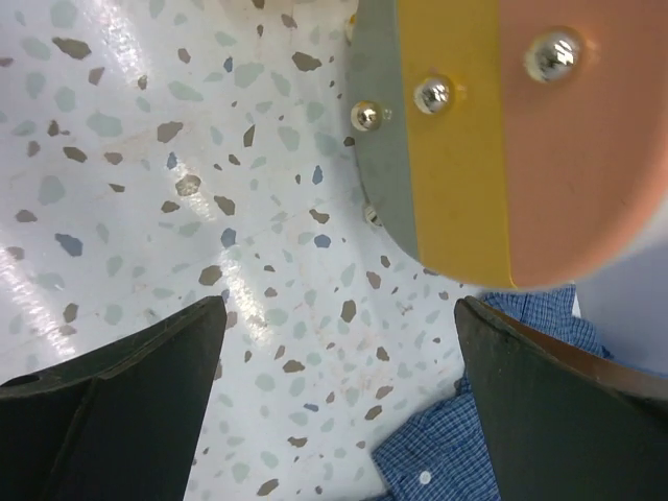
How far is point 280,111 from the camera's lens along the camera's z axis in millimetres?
332

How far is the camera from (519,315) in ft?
1.512

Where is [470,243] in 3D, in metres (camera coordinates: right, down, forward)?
(0.076, -0.008, 0.244)

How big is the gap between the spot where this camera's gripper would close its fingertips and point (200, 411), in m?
0.057

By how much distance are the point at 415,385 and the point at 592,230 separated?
0.296 meters

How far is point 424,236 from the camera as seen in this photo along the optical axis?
0.281 m

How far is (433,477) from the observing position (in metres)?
0.426

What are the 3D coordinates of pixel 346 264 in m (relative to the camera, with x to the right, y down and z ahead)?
(0.003, 0.007, 0.377)

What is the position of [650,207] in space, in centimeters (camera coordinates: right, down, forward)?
(12.1, -2.0, 15.9)

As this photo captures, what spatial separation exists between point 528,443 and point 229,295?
27.5cm

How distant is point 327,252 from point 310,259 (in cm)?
1.7

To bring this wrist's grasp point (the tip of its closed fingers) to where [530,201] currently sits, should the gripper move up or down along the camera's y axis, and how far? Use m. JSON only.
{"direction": "up", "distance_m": 0.045}

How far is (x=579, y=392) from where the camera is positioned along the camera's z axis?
7.2 centimetres

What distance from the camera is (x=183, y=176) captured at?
0.306 m

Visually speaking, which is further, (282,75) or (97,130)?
(282,75)

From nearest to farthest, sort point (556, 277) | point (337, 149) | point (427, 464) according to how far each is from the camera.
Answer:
point (556, 277)
point (337, 149)
point (427, 464)

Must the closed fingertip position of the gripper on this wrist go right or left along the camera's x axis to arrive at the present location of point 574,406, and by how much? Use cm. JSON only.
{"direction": "right", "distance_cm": 4.4}

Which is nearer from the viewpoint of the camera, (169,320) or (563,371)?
(563,371)

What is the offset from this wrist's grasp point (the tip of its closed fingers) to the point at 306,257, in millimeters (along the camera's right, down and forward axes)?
(-30, -17, 209)

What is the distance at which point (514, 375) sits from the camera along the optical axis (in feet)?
0.330

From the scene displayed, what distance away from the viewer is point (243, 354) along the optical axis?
34.5cm

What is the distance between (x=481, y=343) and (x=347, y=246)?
0.256 meters

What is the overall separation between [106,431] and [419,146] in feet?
0.762

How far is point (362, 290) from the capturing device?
0.388 meters

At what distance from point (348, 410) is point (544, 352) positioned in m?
0.336

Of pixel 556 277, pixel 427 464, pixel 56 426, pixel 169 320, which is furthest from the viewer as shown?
pixel 427 464

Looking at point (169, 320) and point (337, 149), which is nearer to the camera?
point (169, 320)
